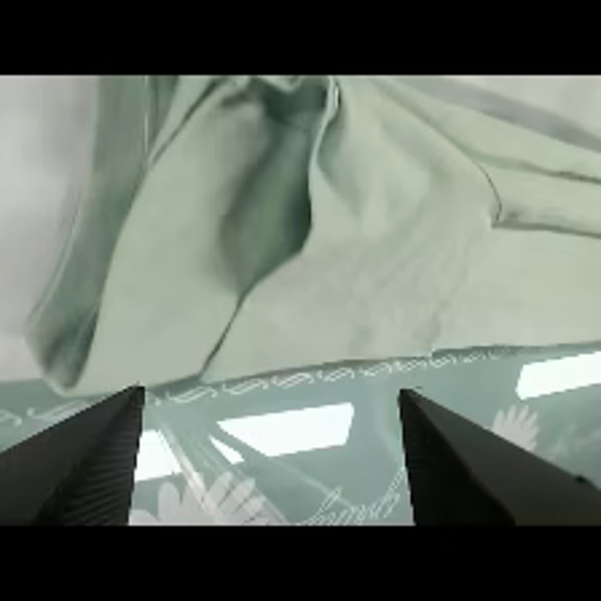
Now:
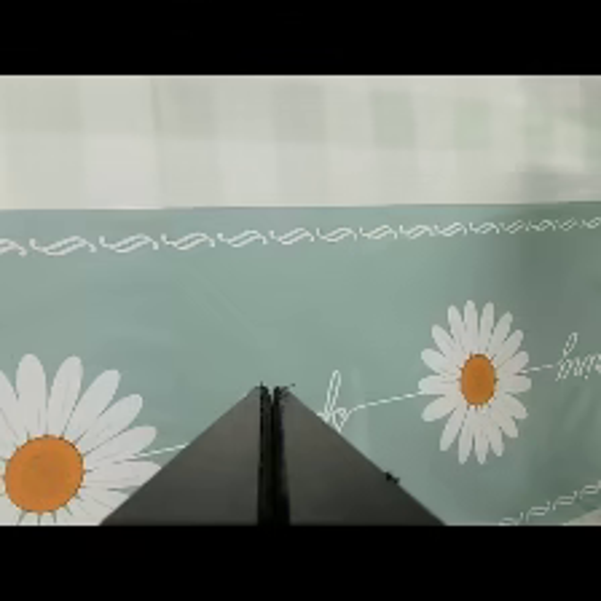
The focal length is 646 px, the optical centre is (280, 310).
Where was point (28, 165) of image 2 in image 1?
[243, 337]
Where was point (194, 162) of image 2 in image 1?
[364, 323]
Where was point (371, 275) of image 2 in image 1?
[455, 400]
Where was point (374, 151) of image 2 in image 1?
[496, 301]
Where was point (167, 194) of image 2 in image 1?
[336, 351]
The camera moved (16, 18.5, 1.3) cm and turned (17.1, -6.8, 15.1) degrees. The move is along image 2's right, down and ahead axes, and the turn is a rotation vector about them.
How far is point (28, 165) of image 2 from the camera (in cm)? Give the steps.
Same point in image 1: (243, 337)
Lens distortion: small
Without the rotation = (243, 337) rotated by (-17.1, 6.8, -15.1) degrees = (355, 536)
Parallax in y = 536 - 165 = 371 px
Pixels from centre = 536 - 310 = 226 px
Depth = (focal length * move down - pixels from centre * move ahead) / parallax = (646 * 18.5 - 226 * 1.3) / 371 = (11951 - 293.8) / 371 = 11657.2 / 371 = 31.4 cm
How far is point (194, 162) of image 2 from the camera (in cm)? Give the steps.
Same point in image 1: (364, 323)
Lens distortion: small
Without the rotation = (364, 323) rotated by (-17.1, 6.8, -15.1) degrees = (476, 488)
Parallax in y = 488 - 162 = 326 px
Pixels from centre = 488 - 310 = 178 px
Depth = (focal length * move down - pixels from centre * move ahead) / parallax = (646 * 18.5 - 178 * 1.3) / 326 = (11951 - 231.4) / 326 = 11719.6 / 326 = 35.9 cm
